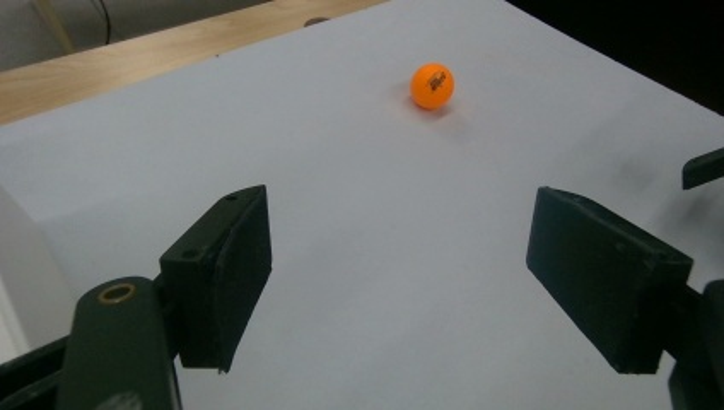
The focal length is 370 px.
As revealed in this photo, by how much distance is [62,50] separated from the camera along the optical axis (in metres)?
1.355

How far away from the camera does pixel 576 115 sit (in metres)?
0.380

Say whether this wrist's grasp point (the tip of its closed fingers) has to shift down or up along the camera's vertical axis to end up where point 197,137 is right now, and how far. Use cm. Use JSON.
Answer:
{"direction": "up", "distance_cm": 5.7}

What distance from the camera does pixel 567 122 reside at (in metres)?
0.372

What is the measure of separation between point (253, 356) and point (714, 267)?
1.131ft

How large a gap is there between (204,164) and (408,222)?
0.162m

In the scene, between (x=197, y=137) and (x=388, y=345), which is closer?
(x=388, y=345)

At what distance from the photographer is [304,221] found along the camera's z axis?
0.264 metres

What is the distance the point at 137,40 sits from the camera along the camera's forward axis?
1.312ft

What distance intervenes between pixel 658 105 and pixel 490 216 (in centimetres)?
28.4

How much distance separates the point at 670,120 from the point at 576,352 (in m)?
0.312

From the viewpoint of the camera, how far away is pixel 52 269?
20.8 cm

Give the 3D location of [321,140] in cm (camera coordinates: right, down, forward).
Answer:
(-3.4, -5.4, 31.3)

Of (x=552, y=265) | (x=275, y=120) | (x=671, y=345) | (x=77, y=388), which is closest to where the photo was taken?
(x=77, y=388)

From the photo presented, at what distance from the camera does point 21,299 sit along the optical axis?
11.0cm

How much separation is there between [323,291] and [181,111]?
20.2 cm

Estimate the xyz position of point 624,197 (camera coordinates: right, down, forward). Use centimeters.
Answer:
(22.7, -0.7, 31.9)

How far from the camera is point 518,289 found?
253mm

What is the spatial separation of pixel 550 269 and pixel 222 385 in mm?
179

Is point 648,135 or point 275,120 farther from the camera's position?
point 648,135

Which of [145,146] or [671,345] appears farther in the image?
[145,146]

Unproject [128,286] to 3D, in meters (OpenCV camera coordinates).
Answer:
(-0.042, 0.015, 0.066)

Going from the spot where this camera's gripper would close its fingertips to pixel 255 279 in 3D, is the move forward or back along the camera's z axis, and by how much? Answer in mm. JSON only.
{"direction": "back", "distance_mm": 24}

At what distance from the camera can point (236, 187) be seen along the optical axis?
274 mm

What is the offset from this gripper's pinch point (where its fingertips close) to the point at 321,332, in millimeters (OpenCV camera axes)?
(-34, 74, 108)

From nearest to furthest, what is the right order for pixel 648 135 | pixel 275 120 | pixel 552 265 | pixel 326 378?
pixel 552 265 < pixel 326 378 < pixel 275 120 < pixel 648 135

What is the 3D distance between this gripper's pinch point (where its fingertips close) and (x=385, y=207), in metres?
0.169
